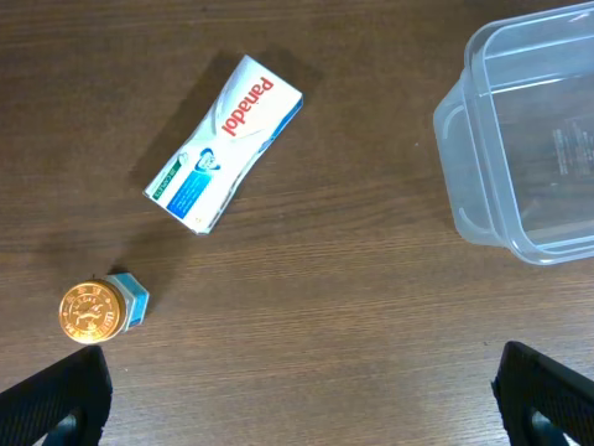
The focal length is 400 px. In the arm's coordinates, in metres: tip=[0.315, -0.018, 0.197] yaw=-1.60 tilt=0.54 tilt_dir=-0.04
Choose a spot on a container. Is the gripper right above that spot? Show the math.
Container: at (568, 113)
Going straight down, the gripper lands at: (304, 291)
Gap right in the picture ≈ 0.206 m
Gap up in the picture ≈ 0.139 m
Picture right, in the arm's axes = (cos(yaw), sin(yaw)) = (cos(-1.60), sin(-1.60)) = (-0.029, -1.000)
Picture up, in the arm's axes = (-sin(yaw), cos(yaw)) = (1.000, -0.029)
Move = gap right × picture right + gap up × picture up = 0.206 × (-0.029, -1.000) + 0.139 × (1.000, -0.029) = (0.133, -0.210) m
Goal = tip + move = (0.315, -0.018) + (0.133, -0.210) = (0.448, -0.228) m
Distance to move = √(0.133² + (-0.210)²) = 0.249 m
Lined up (within 0.02 m)? 0.249 ≥ 0.02, so no
